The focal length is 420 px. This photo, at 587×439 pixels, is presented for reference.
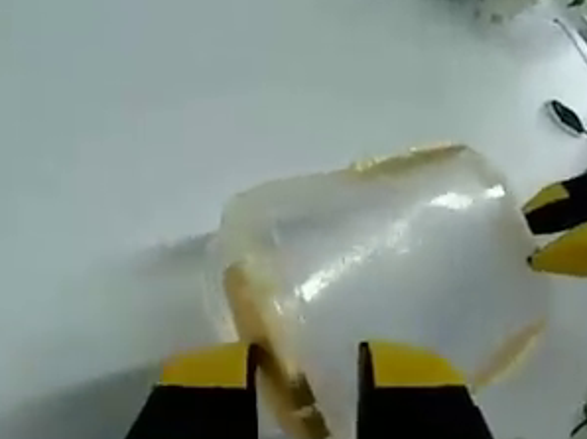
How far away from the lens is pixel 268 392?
12.3 centimetres

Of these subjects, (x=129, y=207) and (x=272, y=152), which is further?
(x=272, y=152)

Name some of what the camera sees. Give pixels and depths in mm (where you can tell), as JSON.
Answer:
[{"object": "clear plastic food container", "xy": [381, 254]}, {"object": "yellow latch", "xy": [280, 357], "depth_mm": 118}]

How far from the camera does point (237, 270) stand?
4.89 inches

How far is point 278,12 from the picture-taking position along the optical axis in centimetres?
30.5

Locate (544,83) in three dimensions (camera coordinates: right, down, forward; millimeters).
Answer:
(449, -228, 617)

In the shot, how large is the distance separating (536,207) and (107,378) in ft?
0.85

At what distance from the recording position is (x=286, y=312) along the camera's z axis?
12.3 centimetres

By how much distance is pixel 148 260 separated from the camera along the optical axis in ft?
0.61

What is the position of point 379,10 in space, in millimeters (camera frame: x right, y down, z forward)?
(90, -218, 393)

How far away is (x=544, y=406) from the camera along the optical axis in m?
0.29

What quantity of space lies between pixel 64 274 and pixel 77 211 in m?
0.03

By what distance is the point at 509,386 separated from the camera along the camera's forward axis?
0.27 m

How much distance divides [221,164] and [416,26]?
32.8 centimetres

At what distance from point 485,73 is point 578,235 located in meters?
0.36

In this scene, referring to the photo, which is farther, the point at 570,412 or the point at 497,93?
the point at 497,93

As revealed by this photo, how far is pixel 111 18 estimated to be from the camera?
0.727 feet

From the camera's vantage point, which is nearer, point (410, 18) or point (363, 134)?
point (363, 134)
